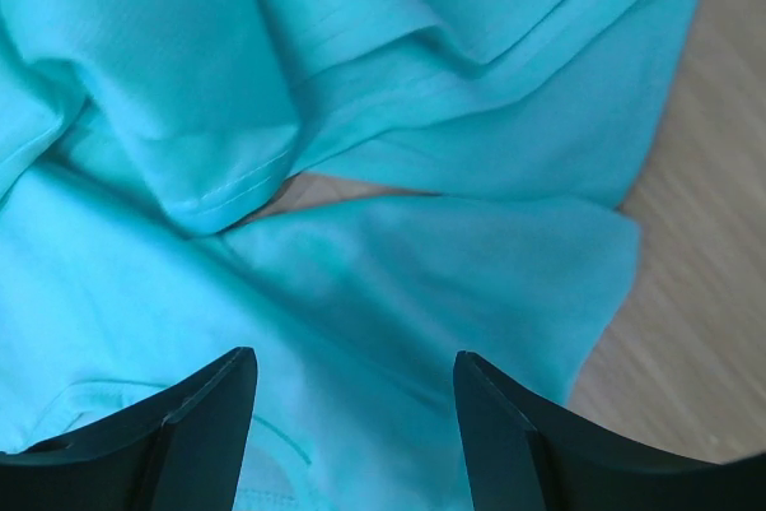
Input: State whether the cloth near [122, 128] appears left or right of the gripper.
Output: left
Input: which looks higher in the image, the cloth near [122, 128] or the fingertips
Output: the cloth near [122, 128]
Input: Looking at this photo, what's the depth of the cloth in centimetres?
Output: 14.8 centimetres
